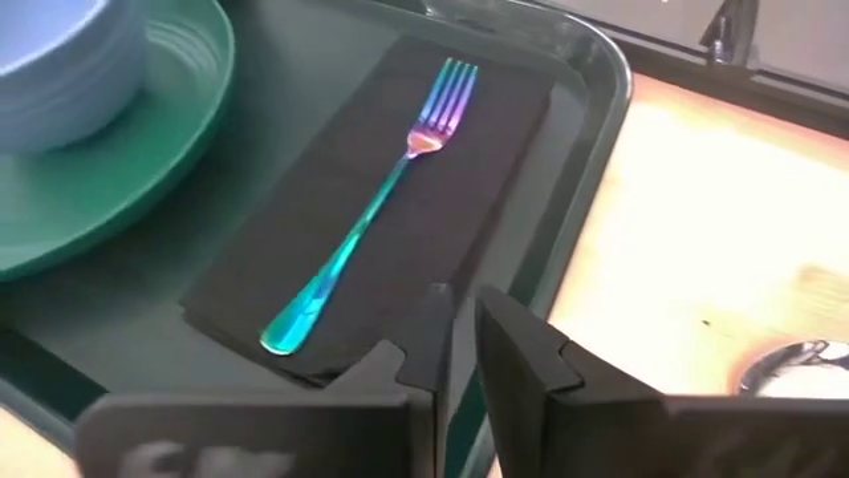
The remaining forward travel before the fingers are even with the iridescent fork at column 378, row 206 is 0.145 m.
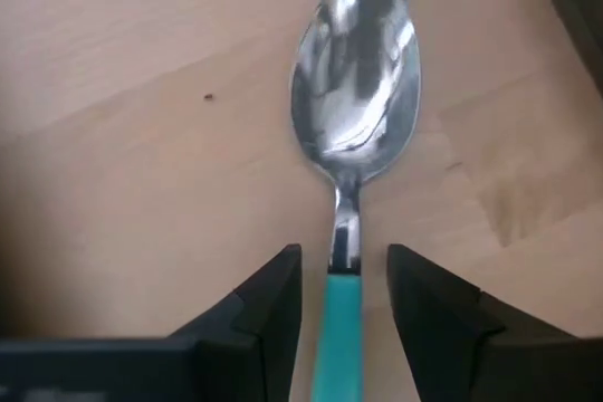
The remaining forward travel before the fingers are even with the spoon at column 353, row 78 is 0.018 m.
